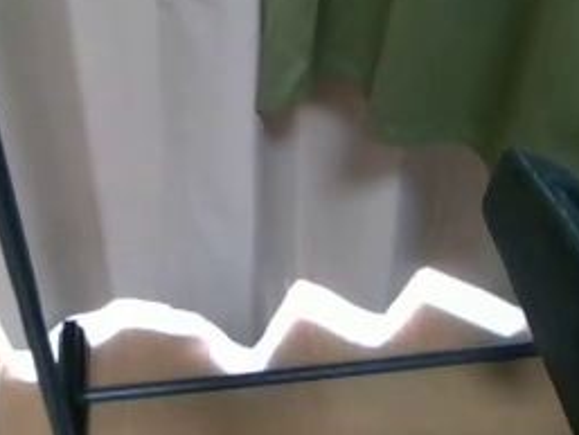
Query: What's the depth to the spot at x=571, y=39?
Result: 19.1 in.
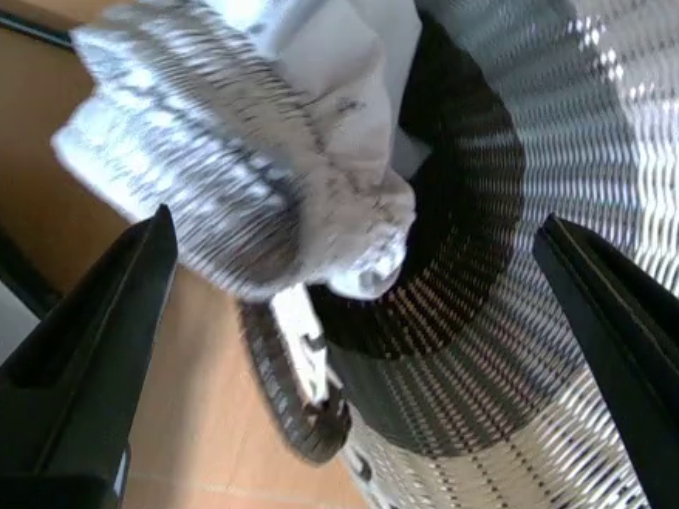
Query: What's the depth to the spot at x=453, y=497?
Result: 16.0 in.
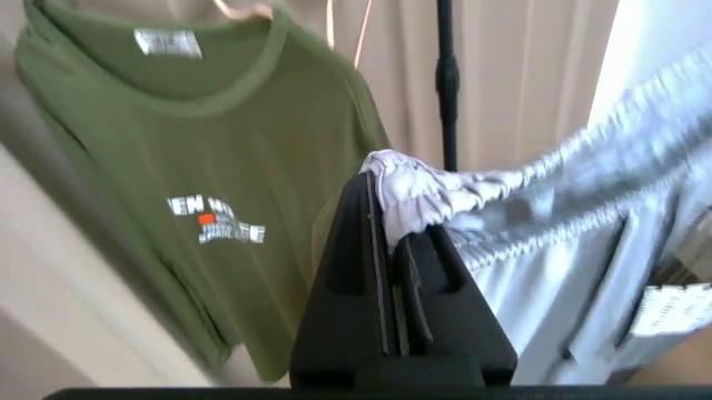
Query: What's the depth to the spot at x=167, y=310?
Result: 22.2 in.
